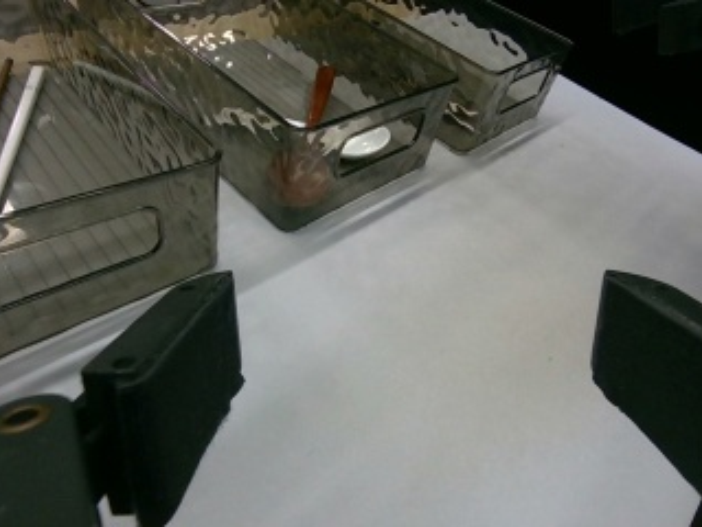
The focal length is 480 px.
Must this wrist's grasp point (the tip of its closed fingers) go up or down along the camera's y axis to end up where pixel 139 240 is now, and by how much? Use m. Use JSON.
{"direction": "up", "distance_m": 0.021}

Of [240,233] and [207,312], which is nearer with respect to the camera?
[207,312]

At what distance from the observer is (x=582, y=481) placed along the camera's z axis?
8.92 inches

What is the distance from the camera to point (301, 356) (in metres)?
0.248

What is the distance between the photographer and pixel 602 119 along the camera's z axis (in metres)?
0.514

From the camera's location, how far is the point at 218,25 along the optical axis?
462 mm

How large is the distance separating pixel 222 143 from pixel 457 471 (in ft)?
0.772

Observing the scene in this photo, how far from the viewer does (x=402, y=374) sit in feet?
0.824

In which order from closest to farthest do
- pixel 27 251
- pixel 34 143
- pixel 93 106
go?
pixel 27 251
pixel 34 143
pixel 93 106

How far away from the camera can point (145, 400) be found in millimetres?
67

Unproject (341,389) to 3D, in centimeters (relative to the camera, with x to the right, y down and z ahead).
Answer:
(-0.5, 6.3, 23.9)

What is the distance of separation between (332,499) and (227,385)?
134 millimetres

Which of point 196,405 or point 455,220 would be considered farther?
point 455,220

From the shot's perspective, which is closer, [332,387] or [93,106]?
[332,387]

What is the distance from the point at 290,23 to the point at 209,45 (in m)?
0.080

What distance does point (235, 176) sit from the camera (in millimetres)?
315

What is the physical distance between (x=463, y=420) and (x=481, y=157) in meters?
0.253

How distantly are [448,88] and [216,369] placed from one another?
290 mm

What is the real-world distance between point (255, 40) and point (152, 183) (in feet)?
1.084

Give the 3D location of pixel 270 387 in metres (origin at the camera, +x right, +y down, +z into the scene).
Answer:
(-0.038, 0.060, 0.234)

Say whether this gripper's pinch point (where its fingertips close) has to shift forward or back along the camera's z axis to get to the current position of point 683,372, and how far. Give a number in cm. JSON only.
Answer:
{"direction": "back", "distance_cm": 4.2}

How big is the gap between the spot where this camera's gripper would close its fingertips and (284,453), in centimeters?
13.5

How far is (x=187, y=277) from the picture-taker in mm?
266

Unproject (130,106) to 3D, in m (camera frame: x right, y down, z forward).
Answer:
(-0.130, -0.093, 0.290)

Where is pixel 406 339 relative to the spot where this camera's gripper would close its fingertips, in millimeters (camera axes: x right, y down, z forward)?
(15, 35, 155)

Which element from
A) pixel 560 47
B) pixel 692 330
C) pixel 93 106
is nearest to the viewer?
pixel 692 330

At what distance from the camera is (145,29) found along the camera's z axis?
12.55 inches
